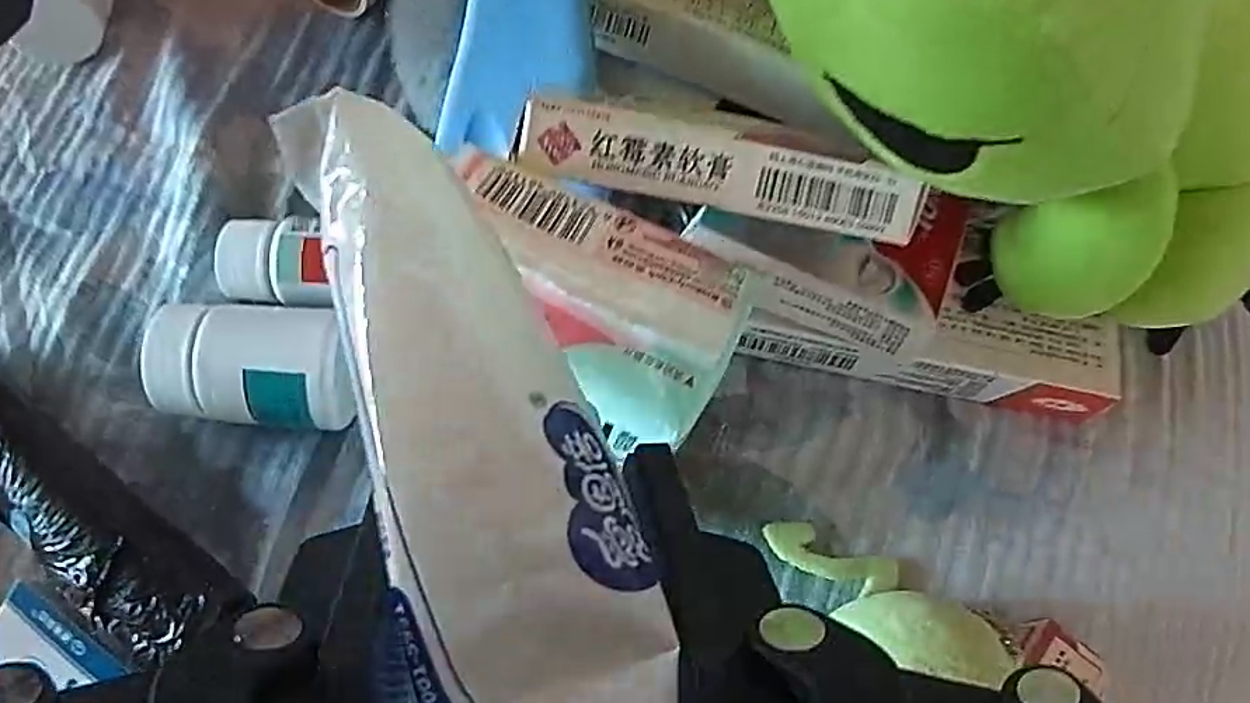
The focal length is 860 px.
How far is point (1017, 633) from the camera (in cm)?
20.1
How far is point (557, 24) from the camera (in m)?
0.218
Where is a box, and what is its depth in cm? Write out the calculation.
Position in the image: (728, 162)
Endpoints: (712, 205), (730, 114)
Apparent span = √((730 − 712)² + (205 − 114)²) = 93 px
Physical span ≈ 2.2 cm
Depth = focal length × physical span ÷ apparent span = 860 × 2.2 ÷ 93 = 20.3 cm
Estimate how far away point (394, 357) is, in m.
0.097
